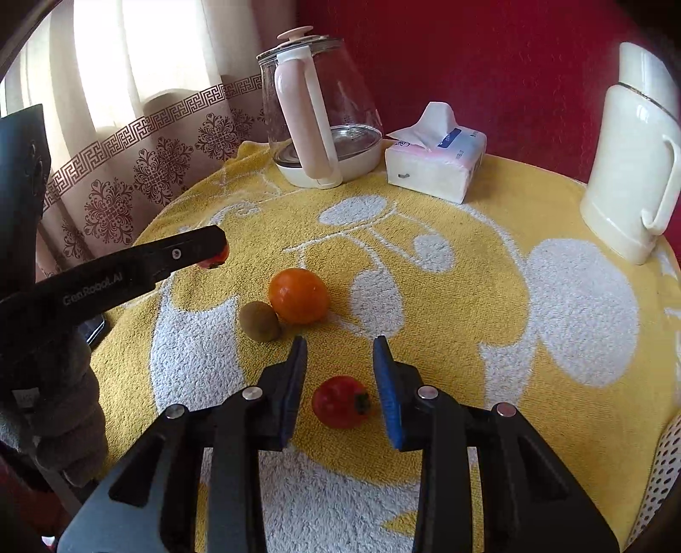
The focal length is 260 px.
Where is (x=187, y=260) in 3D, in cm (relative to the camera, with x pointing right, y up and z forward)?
(-7.8, 1.0, 12.1)

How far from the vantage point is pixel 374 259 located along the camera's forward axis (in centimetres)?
19.8

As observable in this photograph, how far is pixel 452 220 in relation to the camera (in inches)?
8.78

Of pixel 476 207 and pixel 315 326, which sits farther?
pixel 476 207

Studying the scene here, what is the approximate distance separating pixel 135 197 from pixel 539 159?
1.019m

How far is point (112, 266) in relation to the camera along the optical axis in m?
0.063

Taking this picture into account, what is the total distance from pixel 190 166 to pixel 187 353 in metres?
0.618

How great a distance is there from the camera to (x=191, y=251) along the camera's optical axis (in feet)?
0.402

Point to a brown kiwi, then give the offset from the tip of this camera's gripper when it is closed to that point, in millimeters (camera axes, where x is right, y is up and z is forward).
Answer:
(260, 321), offset (-51, 9, 33)

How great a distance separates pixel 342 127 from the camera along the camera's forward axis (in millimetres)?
318

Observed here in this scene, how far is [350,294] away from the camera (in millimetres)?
186

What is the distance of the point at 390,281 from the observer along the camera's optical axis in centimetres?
18.4

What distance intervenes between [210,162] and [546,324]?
759mm

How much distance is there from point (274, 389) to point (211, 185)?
1.196 feet

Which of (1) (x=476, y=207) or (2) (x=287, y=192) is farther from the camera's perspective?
(2) (x=287, y=192)

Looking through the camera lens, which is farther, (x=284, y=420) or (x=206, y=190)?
(x=206, y=190)

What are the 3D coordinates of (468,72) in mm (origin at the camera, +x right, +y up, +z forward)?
(361, 569, 484)

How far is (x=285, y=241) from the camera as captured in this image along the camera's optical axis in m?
0.233
